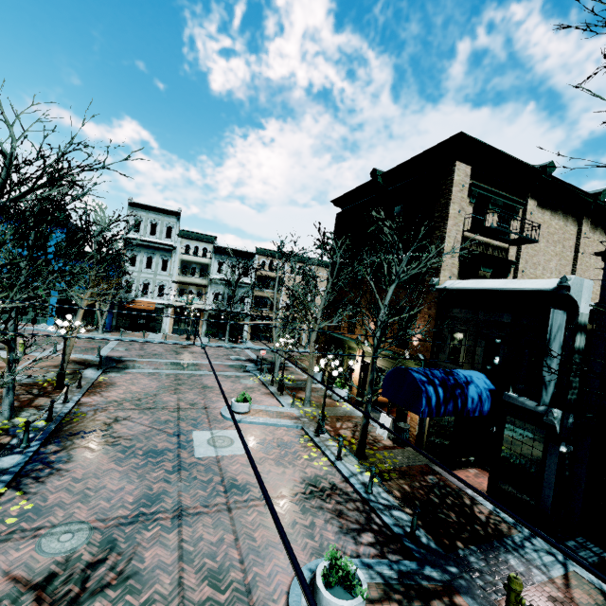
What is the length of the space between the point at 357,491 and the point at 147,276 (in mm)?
32086

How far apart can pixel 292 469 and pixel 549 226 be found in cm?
1812

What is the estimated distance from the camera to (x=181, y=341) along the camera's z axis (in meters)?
31.8

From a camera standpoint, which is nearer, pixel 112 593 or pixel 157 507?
pixel 112 593

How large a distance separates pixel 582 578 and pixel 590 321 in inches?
510

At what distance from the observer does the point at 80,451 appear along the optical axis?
10.3m

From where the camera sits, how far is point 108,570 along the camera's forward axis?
631cm

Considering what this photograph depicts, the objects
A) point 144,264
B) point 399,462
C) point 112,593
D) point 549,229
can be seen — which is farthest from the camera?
point 144,264

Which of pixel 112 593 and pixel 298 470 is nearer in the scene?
pixel 112 593

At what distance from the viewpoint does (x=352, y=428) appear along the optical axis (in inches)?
596

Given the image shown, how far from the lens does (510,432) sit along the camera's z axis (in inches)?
411

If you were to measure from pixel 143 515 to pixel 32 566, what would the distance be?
2.20m

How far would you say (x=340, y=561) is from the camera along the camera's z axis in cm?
623

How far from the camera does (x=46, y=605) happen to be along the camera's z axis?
550cm

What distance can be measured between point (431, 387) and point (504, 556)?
14.8ft

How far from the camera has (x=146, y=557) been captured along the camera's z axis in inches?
265

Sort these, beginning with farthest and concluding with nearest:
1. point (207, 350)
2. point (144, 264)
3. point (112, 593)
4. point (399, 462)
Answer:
point (144, 264), point (207, 350), point (399, 462), point (112, 593)

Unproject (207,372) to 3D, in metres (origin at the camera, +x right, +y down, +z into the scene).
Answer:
(-6.89, 5.04, 21.95)

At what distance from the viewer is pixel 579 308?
9008 millimetres

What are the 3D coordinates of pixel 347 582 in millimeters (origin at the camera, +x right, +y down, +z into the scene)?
(876, 5447, 5898)

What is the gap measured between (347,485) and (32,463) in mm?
10024

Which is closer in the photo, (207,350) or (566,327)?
(566,327)

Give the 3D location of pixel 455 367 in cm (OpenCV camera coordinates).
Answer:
(645, 274, 1278)
